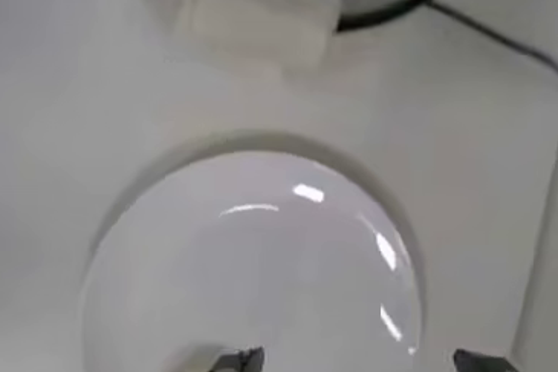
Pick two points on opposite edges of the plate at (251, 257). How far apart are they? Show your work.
Actual size ~ 30.4 cm
Edges: (84, 347), (406, 246)
Size in pixels = sqrt((406 - 84)**2 + (347 - 246)**2) = 337 px
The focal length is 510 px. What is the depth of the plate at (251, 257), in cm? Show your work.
Distance from the camera = focal length * actual size / size in pixels = 510 * 30.4 / 337 = 46.0 cm
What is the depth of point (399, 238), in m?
0.50
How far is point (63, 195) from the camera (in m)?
0.44
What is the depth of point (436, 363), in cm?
53.2
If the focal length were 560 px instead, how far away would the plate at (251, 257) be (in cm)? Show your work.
Distance from the camera = focal length * actual size / size in pixels = 560 * 30.4 / 337 = 50.5 cm
